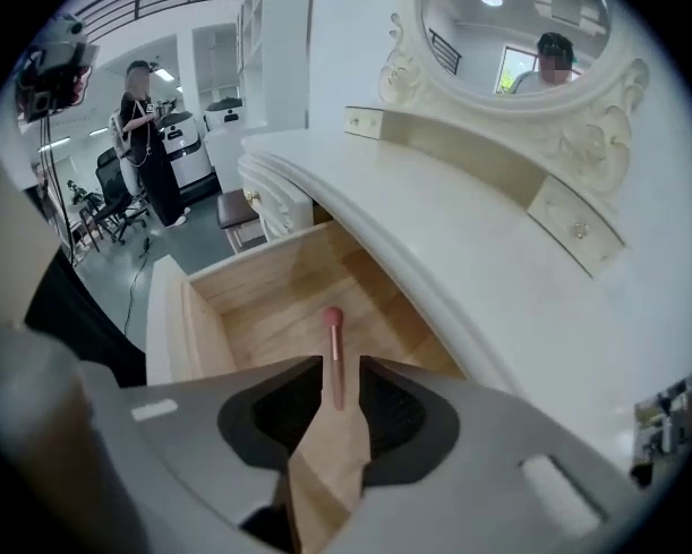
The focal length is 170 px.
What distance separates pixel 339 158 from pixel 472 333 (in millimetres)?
307

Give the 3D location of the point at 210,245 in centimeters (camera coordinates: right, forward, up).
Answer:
(-106.0, 111.5, 25.1)

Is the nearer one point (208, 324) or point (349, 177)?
point (208, 324)

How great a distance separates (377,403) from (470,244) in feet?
0.50

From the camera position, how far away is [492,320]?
9.4cm

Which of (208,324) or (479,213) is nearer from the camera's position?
(208,324)

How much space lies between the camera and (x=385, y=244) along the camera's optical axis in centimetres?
13.0

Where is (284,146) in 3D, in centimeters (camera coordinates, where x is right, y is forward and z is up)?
(-13.1, 30.6, 28.3)

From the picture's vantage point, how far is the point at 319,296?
0.739 ft

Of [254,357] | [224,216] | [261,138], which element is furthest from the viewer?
[224,216]

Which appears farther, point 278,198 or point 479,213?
point 278,198

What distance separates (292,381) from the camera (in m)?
0.07

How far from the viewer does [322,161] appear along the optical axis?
242mm

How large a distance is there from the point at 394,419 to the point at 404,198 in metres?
0.20

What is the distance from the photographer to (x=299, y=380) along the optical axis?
74mm

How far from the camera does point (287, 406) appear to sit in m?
0.07

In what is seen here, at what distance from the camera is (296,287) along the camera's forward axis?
0.22 metres

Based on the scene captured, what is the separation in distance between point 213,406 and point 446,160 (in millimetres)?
541

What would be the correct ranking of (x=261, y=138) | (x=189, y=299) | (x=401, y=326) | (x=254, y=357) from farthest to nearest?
(x=261, y=138), (x=401, y=326), (x=254, y=357), (x=189, y=299)

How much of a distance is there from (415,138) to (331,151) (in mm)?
277

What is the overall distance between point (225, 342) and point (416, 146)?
595mm

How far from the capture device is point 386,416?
0.07 meters

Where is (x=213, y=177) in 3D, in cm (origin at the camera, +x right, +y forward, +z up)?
(-146.4, 145.2, 111.4)
